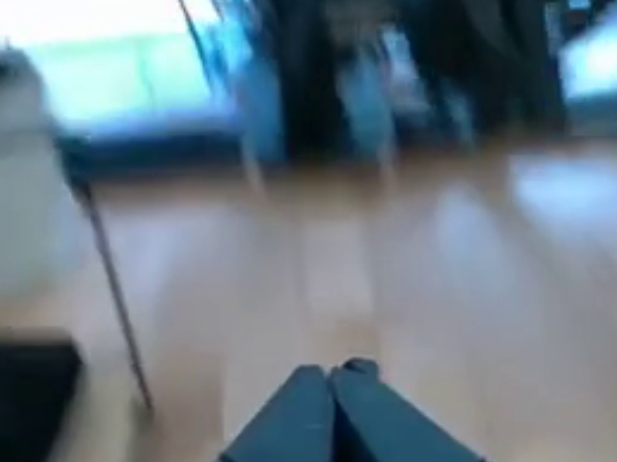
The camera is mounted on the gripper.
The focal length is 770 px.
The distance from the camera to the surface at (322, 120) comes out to 64 cm.
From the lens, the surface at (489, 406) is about 42 cm away.
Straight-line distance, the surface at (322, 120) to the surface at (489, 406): 30 cm.
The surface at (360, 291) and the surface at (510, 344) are 10 cm apart.
